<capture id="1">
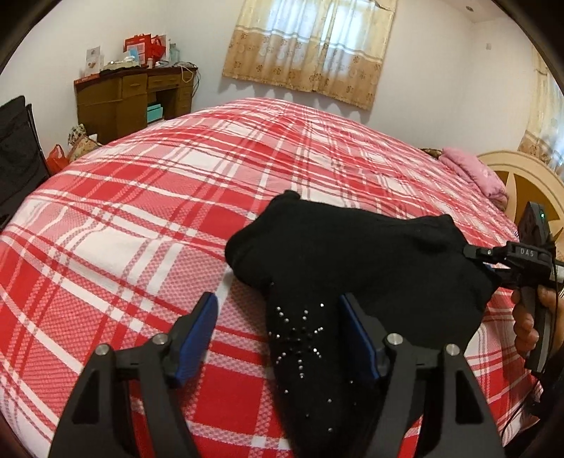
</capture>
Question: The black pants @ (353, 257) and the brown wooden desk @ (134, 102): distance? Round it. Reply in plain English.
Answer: The Euclidean distance from the black pants @ (353, 257) to the brown wooden desk @ (134, 102) measures 168 cm.

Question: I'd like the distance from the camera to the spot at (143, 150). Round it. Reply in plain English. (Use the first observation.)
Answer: The depth of the spot at (143, 150) is 23 cm.

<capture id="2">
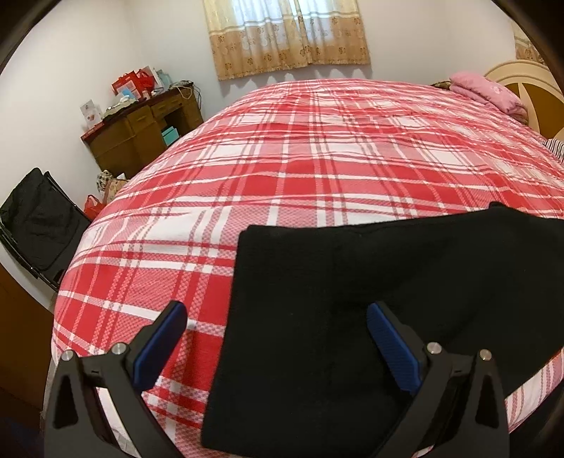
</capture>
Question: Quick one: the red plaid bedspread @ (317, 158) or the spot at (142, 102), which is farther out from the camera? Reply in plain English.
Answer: Between the spot at (142, 102) and the red plaid bedspread @ (317, 158), the one lying at greater depth is the spot at (142, 102).

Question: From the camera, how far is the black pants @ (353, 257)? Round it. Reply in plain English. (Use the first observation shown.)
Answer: Along the camera's viewing axis, the black pants @ (353, 257) are 12 cm out.

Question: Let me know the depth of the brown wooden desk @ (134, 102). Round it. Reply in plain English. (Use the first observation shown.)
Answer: The camera sees the brown wooden desk @ (134, 102) at a depth of 103 cm.

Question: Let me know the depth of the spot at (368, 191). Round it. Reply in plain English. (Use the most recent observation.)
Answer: The distance between the camera and the spot at (368, 191) comes out to 18 cm.

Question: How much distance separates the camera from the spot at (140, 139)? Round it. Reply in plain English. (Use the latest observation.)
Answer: The distance from the camera to the spot at (140, 139) is 120 cm.

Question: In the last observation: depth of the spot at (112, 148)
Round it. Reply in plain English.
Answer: The distance from the camera to the spot at (112, 148) is 118 cm.

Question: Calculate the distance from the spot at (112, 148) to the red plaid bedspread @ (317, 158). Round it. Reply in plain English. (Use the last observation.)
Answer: The straight-line distance between the spot at (112, 148) and the red plaid bedspread @ (317, 158) is 171 cm.

